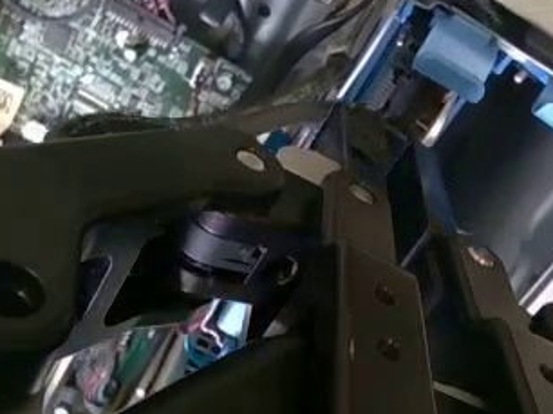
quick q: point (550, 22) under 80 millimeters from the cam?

No

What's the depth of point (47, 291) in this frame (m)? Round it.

Close to 0.07 meters.

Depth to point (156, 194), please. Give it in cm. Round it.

10 centimeters.

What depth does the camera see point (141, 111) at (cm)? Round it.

Maybe 33 centimeters.

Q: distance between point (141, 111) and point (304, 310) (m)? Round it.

Estimated: 0.25 meters.

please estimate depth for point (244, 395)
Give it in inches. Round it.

3 inches, roughly.

